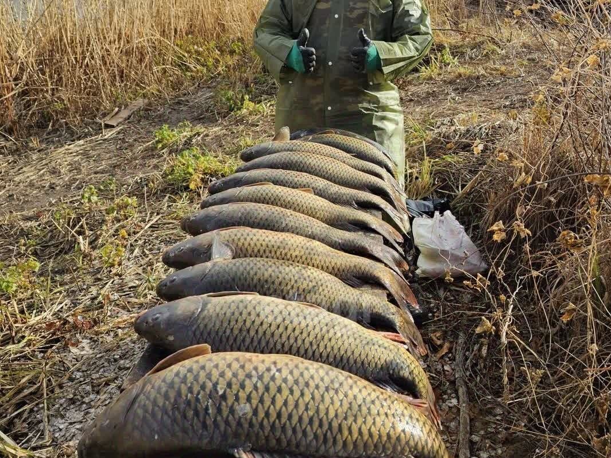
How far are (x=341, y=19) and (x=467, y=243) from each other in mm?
2043

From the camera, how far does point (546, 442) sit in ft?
8.64

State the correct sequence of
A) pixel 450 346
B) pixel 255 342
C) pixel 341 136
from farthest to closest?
pixel 341 136
pixel 450 346
pixel 255 342

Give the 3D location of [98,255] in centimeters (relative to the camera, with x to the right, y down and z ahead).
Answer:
(-169, 21, 468)

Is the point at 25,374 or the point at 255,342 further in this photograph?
the point at 25,374

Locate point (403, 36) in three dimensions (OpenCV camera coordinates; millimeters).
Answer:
(759, -1493, 4381)

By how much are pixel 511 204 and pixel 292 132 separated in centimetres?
191

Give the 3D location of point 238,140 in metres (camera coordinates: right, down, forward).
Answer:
(-0.79, -1.05, 6.75)

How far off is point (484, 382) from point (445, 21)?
26.0 ft

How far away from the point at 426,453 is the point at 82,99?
7580 mm

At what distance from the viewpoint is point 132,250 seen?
472 cm

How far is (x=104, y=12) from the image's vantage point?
779 centimetres

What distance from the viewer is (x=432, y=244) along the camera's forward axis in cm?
385

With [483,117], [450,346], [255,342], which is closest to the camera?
[255,342]

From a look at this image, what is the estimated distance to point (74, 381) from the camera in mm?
3392

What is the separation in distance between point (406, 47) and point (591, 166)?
1.65m

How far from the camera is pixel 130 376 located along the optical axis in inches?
81.2

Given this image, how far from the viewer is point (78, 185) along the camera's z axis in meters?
6.36

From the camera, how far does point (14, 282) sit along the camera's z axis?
417 cm

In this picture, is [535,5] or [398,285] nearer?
[398,285]

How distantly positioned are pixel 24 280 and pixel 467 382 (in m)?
3.26

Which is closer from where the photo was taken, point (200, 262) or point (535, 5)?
point (200, 262)

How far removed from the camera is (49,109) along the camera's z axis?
313 inches
